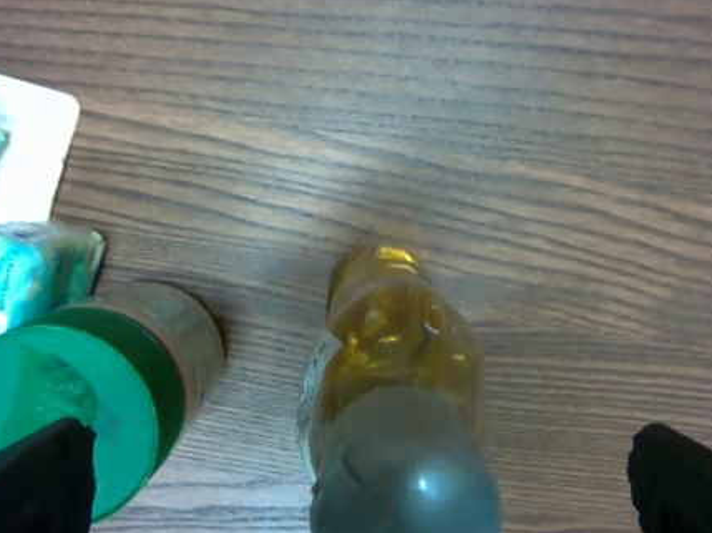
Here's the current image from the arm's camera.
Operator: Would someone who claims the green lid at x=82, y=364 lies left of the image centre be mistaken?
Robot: No.
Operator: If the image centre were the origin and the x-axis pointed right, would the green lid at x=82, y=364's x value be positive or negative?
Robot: Negative.
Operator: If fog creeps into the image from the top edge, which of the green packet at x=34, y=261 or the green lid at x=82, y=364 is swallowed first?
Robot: The green packet.
